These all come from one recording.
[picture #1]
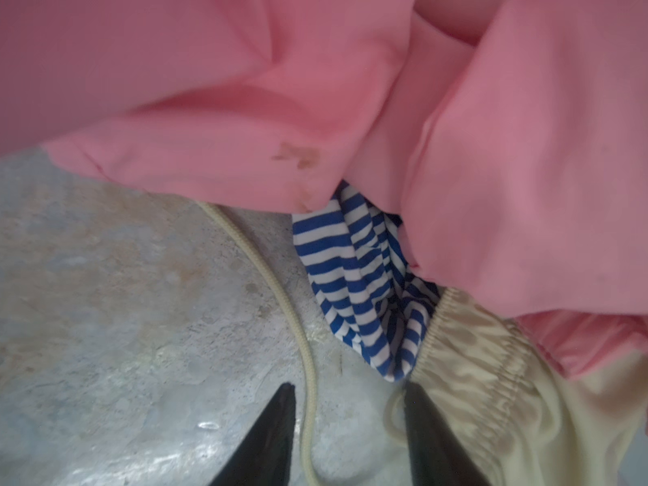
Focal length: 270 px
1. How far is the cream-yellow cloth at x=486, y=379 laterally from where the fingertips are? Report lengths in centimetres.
6.2 cm to the right
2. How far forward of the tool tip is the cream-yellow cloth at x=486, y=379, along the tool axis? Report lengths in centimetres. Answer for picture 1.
2.2 cm
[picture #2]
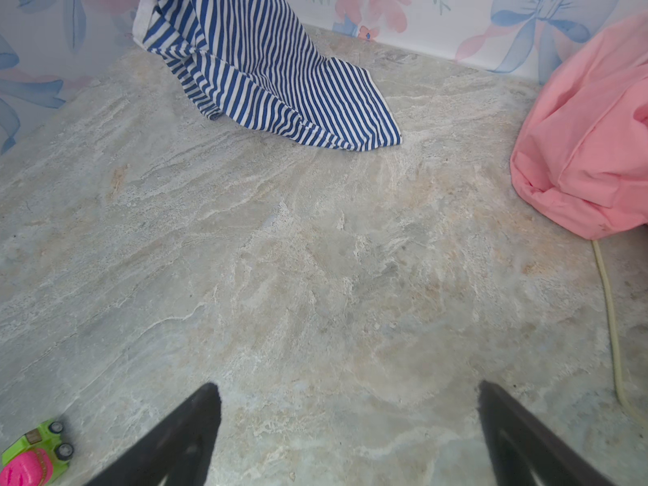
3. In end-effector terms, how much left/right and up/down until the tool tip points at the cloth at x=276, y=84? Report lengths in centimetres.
9.8 cm to the left; 9.9 cm up
